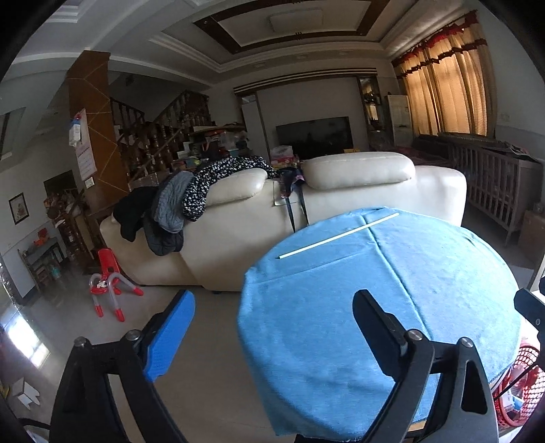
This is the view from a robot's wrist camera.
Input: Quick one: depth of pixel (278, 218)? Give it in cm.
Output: 98.6
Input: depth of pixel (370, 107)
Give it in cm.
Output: 376.3
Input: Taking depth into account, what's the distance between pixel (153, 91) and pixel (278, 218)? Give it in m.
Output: 5.021
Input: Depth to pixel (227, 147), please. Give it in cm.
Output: 321.1
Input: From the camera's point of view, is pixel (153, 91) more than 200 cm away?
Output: Yes.
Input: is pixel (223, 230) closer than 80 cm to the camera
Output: No.
